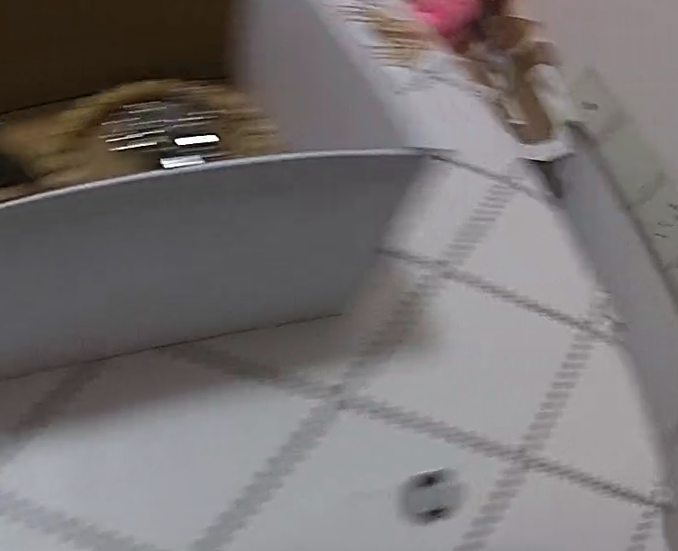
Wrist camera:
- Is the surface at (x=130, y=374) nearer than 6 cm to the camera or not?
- No.
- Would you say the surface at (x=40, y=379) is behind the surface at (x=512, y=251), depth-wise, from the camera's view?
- No.
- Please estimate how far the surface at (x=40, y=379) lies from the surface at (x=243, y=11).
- 16 cm.
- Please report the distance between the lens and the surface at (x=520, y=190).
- 24 cm.
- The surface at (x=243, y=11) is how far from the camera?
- 20 cm.
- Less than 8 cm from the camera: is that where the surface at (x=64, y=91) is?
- No.
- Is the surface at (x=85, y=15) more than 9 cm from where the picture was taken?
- Yes.
